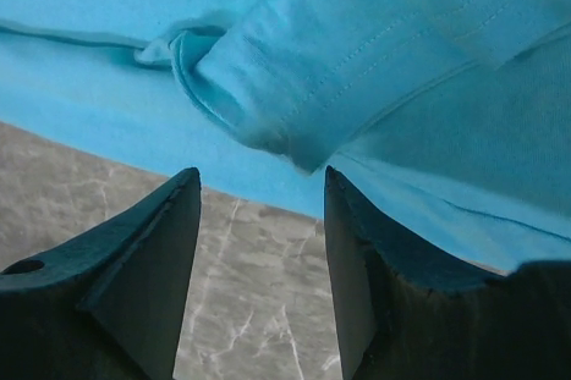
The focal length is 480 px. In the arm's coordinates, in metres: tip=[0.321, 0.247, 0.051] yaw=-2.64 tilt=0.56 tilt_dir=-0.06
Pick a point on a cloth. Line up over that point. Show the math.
Cloth: pixel (412, 10)
Spot straight below the gripper: (290, 147)
Offset right in the image ≈ 0.032 m
Offset up in the image ≈ 0.051 m
Image right, in the arm's axes = (cos(yaw), sin(yaw)) = (cos(-2.64), sin(-2.64)) = (-0.877, -0.481)
Image up, in the arm's axes = (-sin(yaw), cos(yaw)) = (0.481, -0.877)
Move = offset right * image right + offset up * image up = 0.032 * (-0.877, -0.481) + 0.051 * (0.481, -0.877) = (-0.004, -0.060) m
New position = tip + move = (0.321, 0.247) + (-0.004, -0.060) = (0.317, 0.187) m
Distance to move = sqrt((-0.004)^2 + (-0.060)^2) = 0.060 m
Lined up before moving (within 0.02 m)? 0.060 >= 0.02, so no
